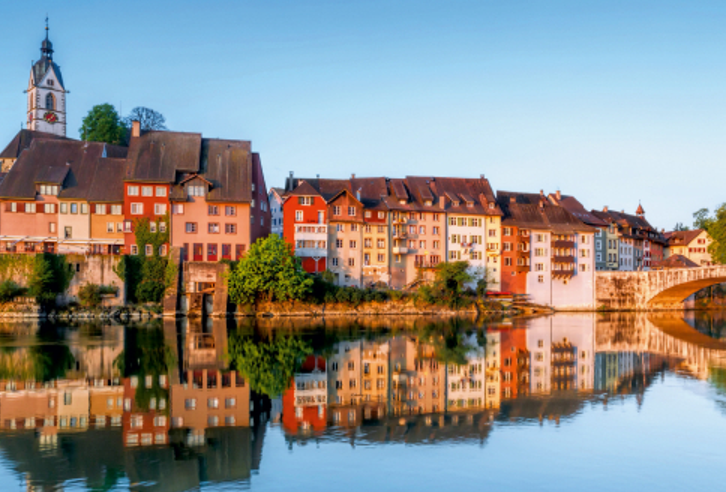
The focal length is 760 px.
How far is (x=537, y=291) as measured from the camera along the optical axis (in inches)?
3021

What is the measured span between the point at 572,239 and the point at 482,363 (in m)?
55.9

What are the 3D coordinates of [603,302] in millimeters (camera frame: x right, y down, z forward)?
(25039, 5805, 76583)

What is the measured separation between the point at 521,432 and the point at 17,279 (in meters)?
51.5

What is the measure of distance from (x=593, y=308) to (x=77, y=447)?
229 ft

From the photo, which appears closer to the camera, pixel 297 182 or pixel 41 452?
pixel 41 452

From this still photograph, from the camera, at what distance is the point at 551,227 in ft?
254

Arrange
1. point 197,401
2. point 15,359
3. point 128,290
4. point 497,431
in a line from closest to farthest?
1. point 497,431
2. point 197,401
3. point 15,359
4. point 128,290

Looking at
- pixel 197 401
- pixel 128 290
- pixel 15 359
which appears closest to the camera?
pixel 197 401

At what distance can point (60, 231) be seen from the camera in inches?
2375

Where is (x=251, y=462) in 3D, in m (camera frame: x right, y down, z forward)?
(-1.67, 3.26, 11.40)

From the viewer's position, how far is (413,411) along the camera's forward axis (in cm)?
1597

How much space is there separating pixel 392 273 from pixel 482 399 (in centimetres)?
5373

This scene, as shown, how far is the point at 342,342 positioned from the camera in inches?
1346

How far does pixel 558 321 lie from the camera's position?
56860 millimetres

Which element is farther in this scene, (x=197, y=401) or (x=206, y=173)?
(x=206, y=173)

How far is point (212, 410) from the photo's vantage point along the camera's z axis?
15900 millimetres

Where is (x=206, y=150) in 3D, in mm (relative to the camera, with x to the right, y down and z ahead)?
(-12564, -7642, 63523)

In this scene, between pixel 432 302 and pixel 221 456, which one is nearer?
pixel 221 456

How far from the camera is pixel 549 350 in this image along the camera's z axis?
31.3 metres

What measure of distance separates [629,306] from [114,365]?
6242cm

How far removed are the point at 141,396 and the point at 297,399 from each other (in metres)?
3.59

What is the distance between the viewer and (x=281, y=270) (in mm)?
58259
